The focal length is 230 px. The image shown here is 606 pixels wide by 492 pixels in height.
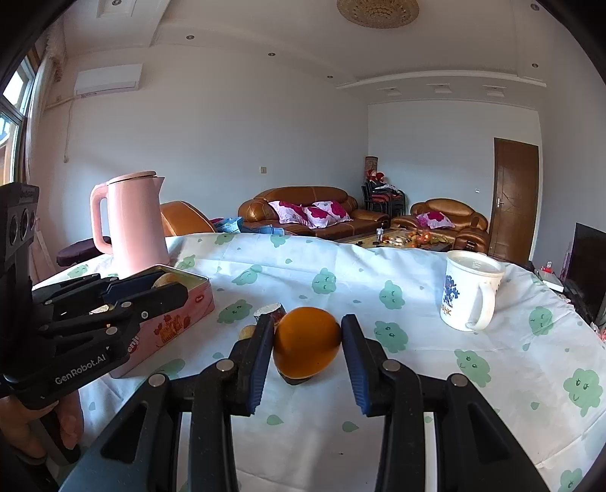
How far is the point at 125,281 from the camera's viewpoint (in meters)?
0.135

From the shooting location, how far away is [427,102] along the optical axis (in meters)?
3.153

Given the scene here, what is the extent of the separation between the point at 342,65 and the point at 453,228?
2.974 m

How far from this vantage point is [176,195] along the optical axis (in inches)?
87.51

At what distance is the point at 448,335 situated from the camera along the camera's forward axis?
0.262 metres

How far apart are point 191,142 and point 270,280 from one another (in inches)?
100.05

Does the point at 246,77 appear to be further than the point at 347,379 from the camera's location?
Yes

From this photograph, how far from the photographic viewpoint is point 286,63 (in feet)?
8.266

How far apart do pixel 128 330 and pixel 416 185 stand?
4493 mm

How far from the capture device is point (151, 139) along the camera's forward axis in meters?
1.835

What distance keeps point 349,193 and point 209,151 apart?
265.1 cm

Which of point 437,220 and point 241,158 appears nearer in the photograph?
point 241,158

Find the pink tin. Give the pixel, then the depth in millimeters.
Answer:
[177,322], 260 millimeters

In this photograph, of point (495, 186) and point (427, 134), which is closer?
point (495, 186)

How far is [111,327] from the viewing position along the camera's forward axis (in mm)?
82

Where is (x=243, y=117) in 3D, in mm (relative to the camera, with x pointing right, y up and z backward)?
(-796, 1832, -2498)

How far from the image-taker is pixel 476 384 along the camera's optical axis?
0.172m

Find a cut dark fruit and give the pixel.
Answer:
(271, 312)

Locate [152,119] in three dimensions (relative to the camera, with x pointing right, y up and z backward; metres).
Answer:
(-1.662, 1.537, -1.764)
